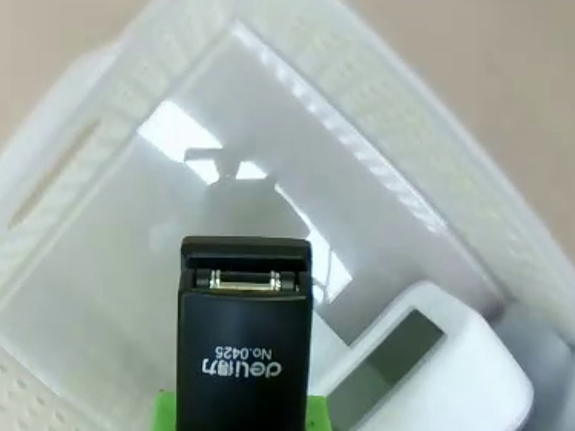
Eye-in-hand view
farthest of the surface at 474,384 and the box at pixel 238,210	The box at pixel 238,210.
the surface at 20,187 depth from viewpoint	0.166 meters.
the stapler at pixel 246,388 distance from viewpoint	0.106 meters.
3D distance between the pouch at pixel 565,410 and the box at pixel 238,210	0.161 meters.
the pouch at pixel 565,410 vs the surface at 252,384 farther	The pouch at pixel 565,410.
